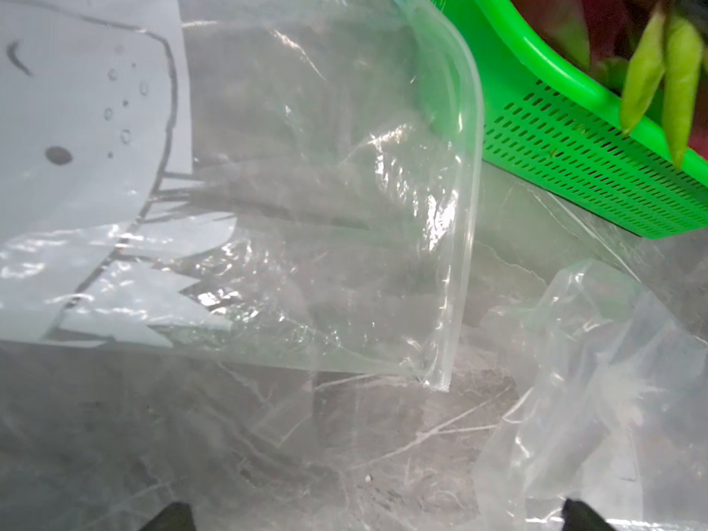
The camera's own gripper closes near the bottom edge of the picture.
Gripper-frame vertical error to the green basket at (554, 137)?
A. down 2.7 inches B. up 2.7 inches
B
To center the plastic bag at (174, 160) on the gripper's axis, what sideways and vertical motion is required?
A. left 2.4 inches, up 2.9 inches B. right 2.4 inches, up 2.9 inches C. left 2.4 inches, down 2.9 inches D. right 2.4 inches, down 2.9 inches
A
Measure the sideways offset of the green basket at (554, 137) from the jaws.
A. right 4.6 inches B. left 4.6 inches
A
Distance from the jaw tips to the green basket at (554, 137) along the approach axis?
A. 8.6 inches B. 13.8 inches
A
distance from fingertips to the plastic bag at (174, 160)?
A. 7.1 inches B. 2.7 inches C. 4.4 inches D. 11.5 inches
C
